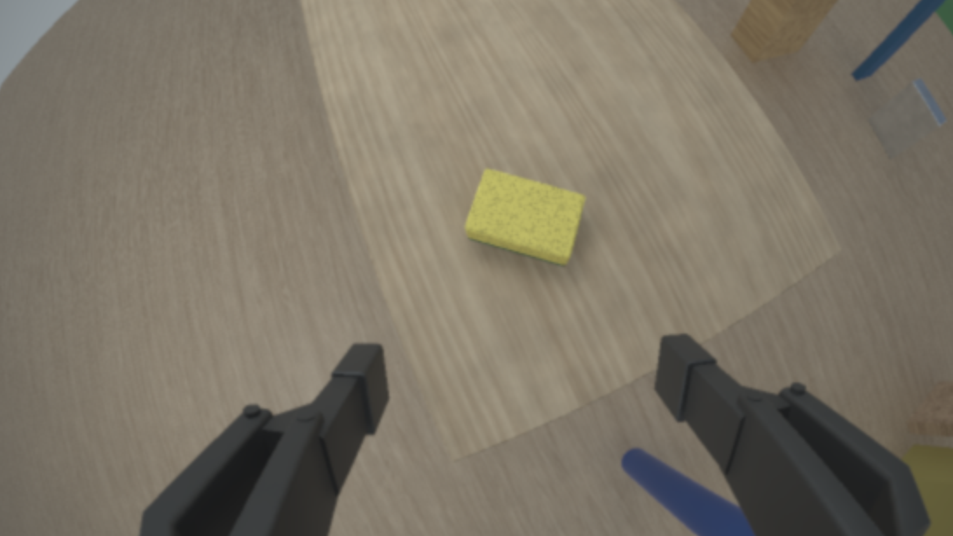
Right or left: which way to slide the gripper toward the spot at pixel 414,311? From what I can see, left.
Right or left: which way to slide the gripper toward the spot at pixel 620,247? From what I can see, right.
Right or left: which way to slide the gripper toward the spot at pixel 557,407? From what I can see, right.
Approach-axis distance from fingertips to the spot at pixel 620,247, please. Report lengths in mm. Approximately 302 mm.
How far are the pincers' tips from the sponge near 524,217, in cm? It measures 28.6 cm.
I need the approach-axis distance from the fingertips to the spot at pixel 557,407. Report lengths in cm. Approx. 23.2 cm.
